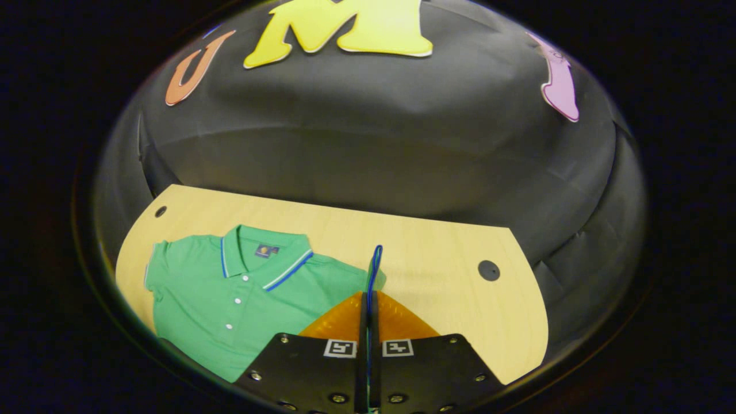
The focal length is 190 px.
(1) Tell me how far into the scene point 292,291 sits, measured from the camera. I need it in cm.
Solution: 22.9
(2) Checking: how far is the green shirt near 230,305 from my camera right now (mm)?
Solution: 181
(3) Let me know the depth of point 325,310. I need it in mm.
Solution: 212
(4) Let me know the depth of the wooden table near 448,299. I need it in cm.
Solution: 24.1
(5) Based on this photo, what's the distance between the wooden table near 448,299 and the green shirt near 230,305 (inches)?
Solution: 13.1
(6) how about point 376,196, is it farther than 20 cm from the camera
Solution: Yes
